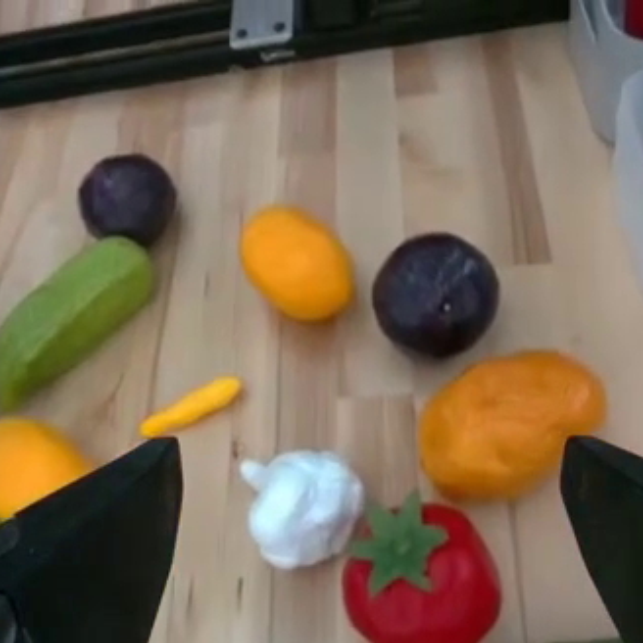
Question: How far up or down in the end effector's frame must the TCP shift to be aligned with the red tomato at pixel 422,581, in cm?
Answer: Down 11.3 centimeters.

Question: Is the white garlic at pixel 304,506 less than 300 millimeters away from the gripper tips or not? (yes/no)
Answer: Yes.

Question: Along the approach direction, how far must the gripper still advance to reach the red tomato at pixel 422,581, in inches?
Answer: Approximately 4.4 inches.

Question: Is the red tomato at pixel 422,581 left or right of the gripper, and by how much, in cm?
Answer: Right 3.3 centimeters.

